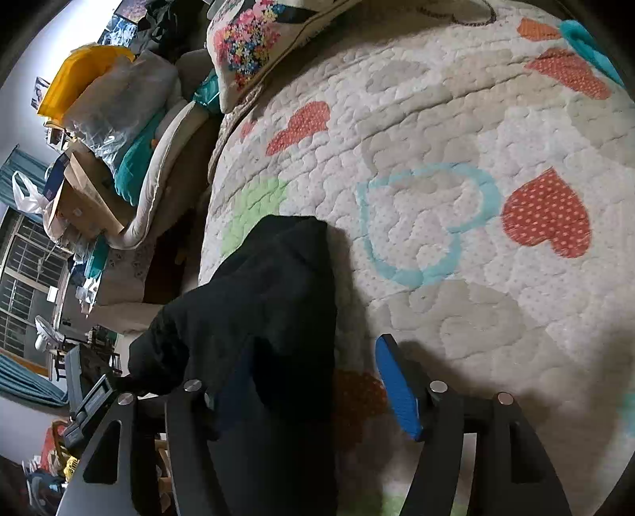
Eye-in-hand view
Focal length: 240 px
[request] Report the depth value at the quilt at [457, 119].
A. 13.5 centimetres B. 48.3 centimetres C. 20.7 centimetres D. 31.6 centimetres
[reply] A
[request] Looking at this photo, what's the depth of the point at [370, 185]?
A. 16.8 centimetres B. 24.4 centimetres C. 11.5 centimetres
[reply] A
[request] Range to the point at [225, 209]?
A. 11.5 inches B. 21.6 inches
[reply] A
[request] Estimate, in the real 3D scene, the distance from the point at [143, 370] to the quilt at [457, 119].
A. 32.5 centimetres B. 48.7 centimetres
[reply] A
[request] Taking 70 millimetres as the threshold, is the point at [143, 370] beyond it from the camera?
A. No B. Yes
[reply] B
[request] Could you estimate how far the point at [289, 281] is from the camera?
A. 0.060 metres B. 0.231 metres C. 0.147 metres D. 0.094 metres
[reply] C
